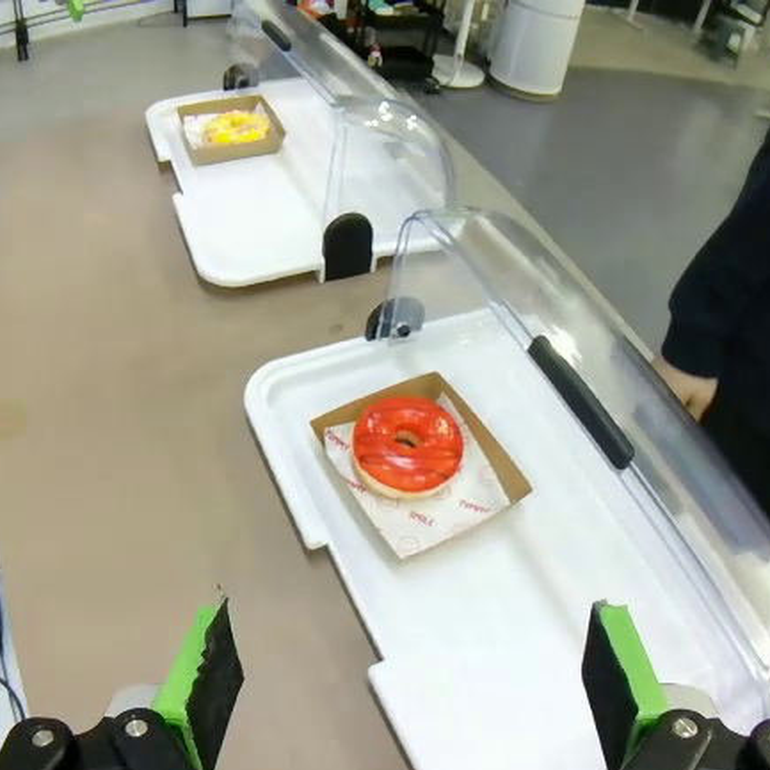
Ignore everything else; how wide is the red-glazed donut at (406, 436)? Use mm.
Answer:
Approximately 89mm
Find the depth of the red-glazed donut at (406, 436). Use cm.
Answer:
Approximately 53.2cm
